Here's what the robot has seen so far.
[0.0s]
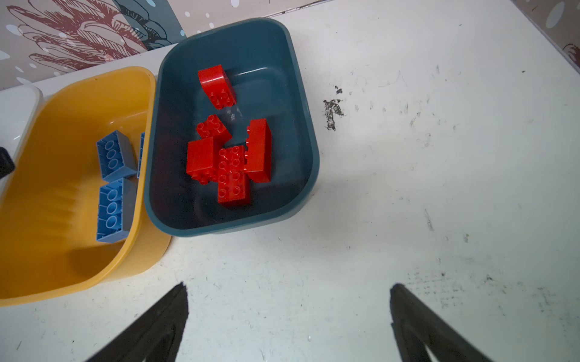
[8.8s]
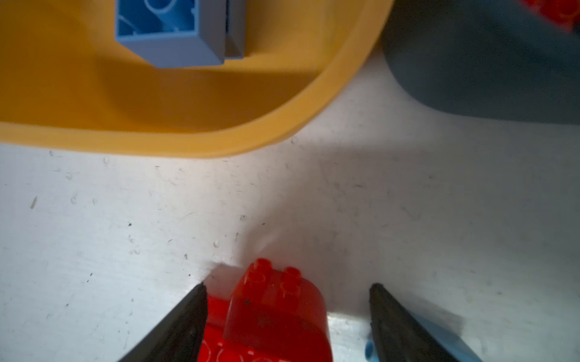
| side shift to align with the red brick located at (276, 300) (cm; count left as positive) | +0.4 |
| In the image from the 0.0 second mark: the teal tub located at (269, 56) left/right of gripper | left |
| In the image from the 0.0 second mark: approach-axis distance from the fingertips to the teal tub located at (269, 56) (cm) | 26.7 |
